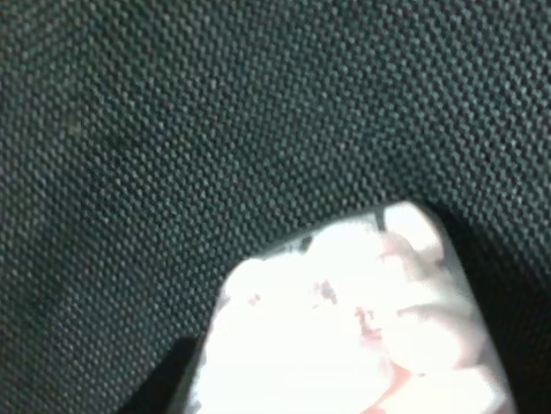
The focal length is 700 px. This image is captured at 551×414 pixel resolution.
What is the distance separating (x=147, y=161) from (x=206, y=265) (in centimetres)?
2.4

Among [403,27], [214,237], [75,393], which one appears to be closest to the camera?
[403,27]

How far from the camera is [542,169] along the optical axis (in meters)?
0.12

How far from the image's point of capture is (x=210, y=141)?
13.3 cm

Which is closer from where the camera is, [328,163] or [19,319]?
[328,163]

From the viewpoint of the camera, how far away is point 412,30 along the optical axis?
4.67 inches

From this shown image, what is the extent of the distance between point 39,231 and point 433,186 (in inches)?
3.13

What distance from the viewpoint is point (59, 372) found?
159 millimetres

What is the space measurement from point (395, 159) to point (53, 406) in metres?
0.10

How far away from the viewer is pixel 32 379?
16.0cm

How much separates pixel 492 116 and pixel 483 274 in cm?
3.0

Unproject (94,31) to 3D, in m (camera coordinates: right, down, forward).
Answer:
(-0.033, -0.032, 0.129)

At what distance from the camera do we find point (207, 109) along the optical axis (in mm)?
131

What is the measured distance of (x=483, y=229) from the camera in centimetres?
12.8

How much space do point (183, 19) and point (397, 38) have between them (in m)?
0.04

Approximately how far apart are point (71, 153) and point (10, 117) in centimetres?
1.3

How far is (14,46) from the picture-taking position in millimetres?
134

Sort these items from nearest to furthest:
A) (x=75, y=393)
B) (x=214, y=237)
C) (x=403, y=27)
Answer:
(x=403, y=27) → (x=214, y=237) → (x=75, y=393)

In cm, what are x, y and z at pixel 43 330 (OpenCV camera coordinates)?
(-5.0, 2.6, 15.5)

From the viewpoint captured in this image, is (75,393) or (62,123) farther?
(75,393)

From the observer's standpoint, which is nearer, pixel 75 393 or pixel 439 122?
pixel 439 122

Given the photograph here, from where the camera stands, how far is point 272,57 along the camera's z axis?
12.5 centimetres

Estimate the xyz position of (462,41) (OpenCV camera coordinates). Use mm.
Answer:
(31, -28, 118)
